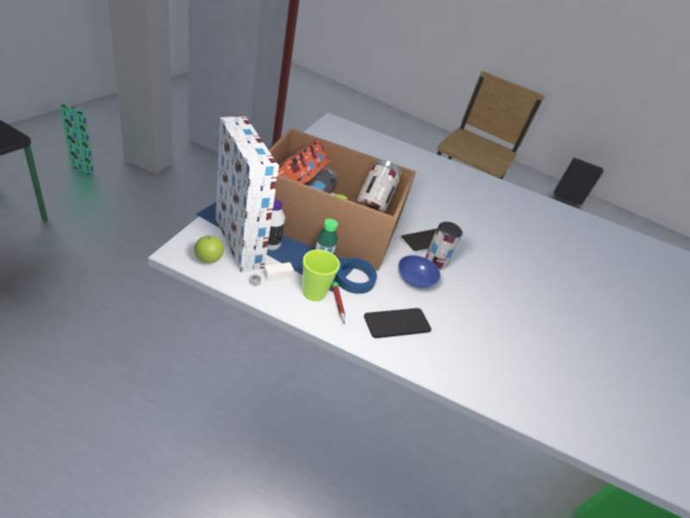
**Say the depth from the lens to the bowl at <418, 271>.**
128.4 cm

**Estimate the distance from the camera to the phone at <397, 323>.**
112.2 cm

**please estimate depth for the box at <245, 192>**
101.3 cm

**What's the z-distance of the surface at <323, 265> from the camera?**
113.6 cm

